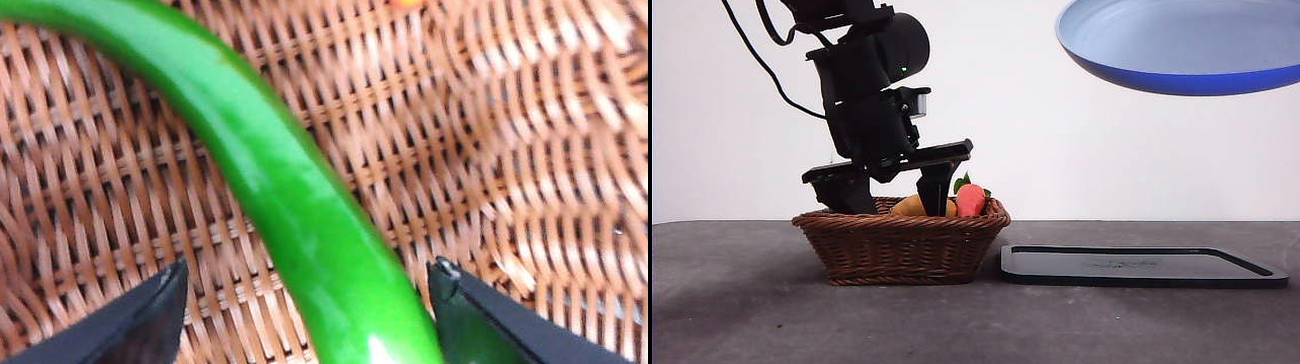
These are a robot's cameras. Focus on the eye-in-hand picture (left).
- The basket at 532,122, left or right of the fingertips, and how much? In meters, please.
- Probably 0.062 meters right.
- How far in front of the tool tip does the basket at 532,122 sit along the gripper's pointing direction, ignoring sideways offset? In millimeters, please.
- I'd say 27 millimeters.
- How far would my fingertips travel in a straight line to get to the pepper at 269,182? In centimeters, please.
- Looks like 2.7 centimeters.
